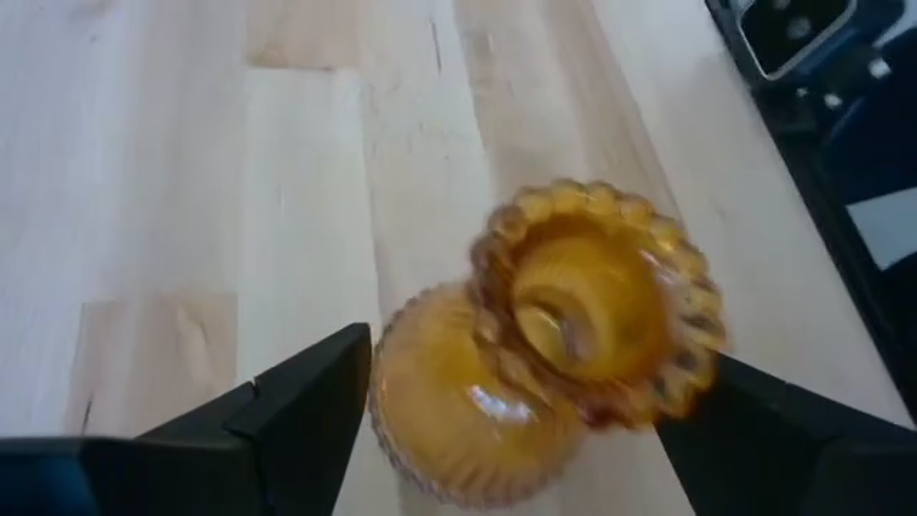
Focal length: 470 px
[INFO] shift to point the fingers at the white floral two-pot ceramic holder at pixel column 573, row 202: No white floral two-pot ceramic holder in view
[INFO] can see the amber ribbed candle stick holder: True
